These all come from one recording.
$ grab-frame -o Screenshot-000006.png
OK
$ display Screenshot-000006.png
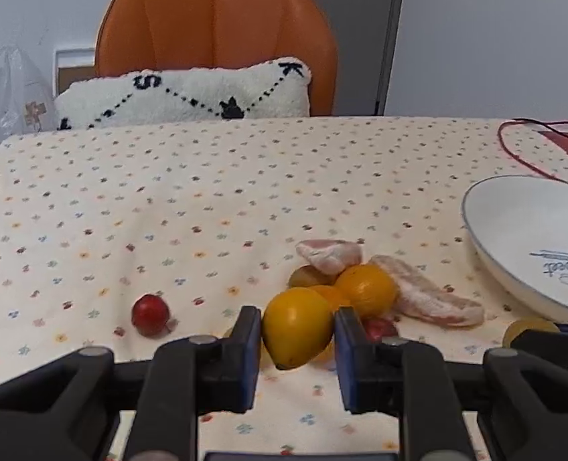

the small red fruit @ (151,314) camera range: 281 millimetres
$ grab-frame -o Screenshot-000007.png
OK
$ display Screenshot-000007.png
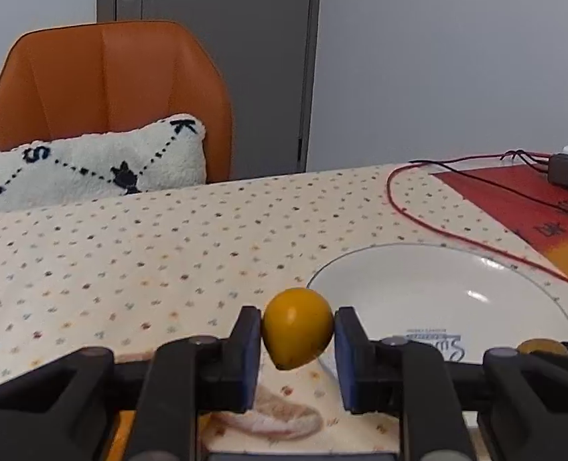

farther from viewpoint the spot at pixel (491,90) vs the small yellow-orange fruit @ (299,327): the spot at pixel (491,90)
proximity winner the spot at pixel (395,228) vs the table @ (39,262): the table @ (39,262)
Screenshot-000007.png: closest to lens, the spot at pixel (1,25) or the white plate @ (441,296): the white plate @ (441,296)
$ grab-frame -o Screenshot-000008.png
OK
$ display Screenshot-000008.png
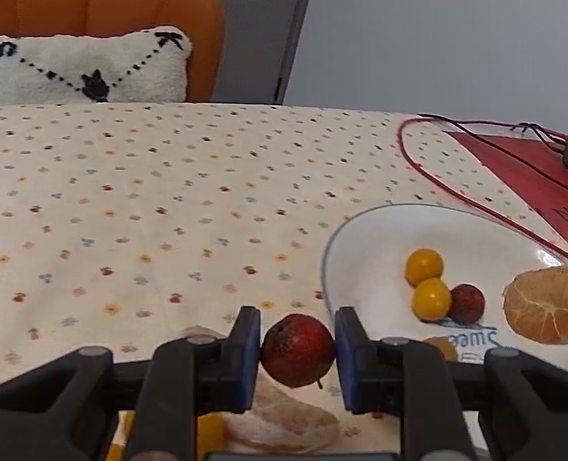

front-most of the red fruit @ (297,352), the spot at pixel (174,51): the red fruit @ (297,352)
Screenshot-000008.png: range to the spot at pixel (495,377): 88 millimetres
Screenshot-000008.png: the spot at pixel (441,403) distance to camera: 78 millimetres
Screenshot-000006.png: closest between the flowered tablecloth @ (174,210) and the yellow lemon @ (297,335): the yellow lemon
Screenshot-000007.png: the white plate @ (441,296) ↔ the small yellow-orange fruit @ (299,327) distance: 290 millimetres
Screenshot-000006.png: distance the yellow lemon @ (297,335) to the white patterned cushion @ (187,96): 753 millimetres
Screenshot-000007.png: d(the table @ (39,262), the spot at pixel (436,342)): 360 millimetres
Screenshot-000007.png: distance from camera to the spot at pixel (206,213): 541 millimetres
